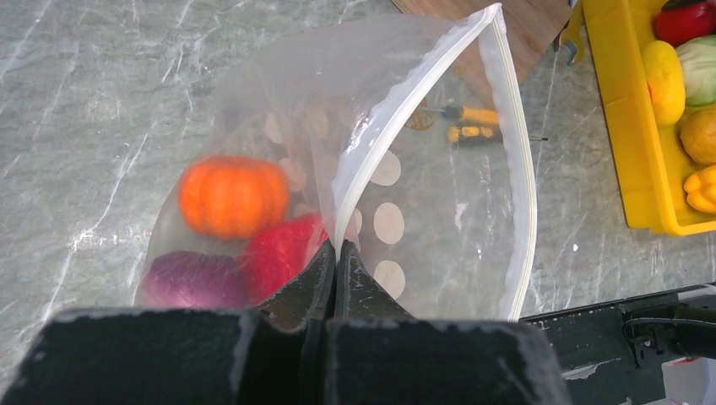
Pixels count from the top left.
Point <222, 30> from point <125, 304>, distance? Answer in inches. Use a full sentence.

The straight-line distance between point <222, 30> and point <125, 304> is 10.0 inches.

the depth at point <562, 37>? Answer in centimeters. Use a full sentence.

The depth of point <562, 37> is 50.3 centimeters.

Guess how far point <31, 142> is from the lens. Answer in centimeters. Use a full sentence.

Point <31, 142> sits 27.6 centimeters from the camera.

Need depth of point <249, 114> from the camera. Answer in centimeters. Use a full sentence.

From the viewpoint of this photo, point <249, 114> is 32.9 centimeters away.

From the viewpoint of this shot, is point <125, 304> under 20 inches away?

yes

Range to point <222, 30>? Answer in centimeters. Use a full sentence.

Measured from the camera, point <222, 30> is 34.1 centimeters away.

